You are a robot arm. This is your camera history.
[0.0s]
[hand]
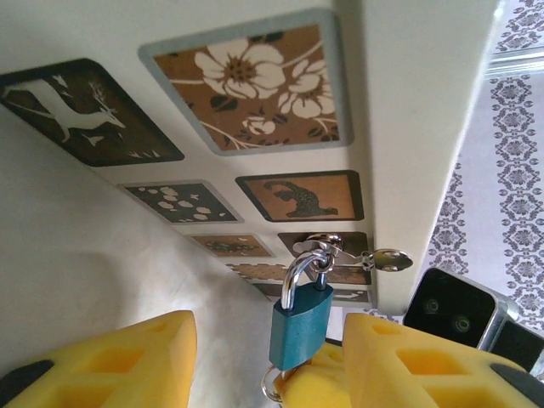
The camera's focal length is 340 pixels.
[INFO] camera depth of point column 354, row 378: 8.4 centimeters.
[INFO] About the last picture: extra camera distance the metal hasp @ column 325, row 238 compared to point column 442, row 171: 4.6 centimeters.
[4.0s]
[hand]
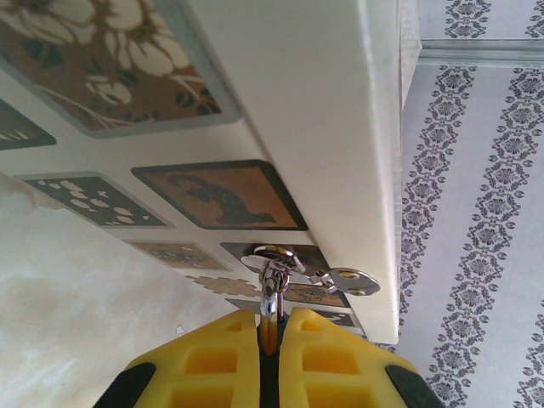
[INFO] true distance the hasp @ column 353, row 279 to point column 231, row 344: 4.5 centimeters.
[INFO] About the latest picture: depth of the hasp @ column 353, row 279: 10.0 centimeters.
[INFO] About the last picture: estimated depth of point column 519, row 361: 57.0 centimeters.
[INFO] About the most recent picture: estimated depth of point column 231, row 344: 7.2 centimeters.
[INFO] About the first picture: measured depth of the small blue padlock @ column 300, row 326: 11.0 centimeters.
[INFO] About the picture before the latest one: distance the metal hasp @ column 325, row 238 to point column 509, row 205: 70.8 centimeters.
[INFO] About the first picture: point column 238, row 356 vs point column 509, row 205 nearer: Point column 238, row 356.
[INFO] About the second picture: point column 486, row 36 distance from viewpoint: 64.5 centimeters.
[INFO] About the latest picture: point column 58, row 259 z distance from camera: 14.1 centimeters.
